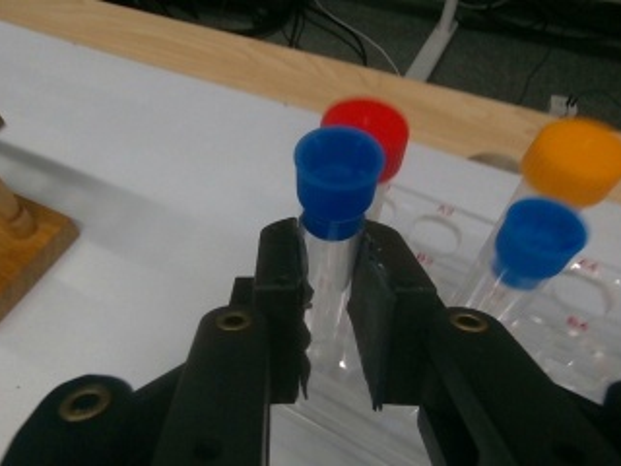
<question>How far back from the lens is the point at (130, 305), in centimeters? No need to be exact. Answer in a sentence.</question>
<answer>The range from the camera to the point at (130, 305) is 21 cm.</answer>
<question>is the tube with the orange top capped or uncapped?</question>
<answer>it's capped.</answer>
<question>What depth does the camera see the point at (620, 325) at, in centimeters? No need to be exact. Answer in a sentence.</question>
<answer>The depth of the point at (620, 325) is 13 cm.</answer>
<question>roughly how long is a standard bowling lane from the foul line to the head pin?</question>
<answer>it's about 60 feet, or a little over 18 metres.</answer>
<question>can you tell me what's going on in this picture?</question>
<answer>a black gripper is around a blue-capped clear tube above a white tabletop, with other capped tubes and a clear plastic rack nearby.</answer>
<question>For the blue-capped tube @ (336, 185) and the orange-capped tube @ (575, 160), which is farther from the camera? Answer in a sentence.</question>
<answer>Between the orange-capped tube @ (575, 160) and the blue-capped tube @ (336, 185), the one that lies farther from the camera is the orange-capped tube.</answer>
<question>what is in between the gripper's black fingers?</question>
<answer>a clear tube with a blue cap</answer>
<question>How far does the red-capped tube @ (379, 127) lie from the point of view of this shot, in centimeters? No need to be exact. Answer in a sentence.</question>
<answer>The red-capped tube @ (379, 127) sits 10 cm from the camera.</answer>
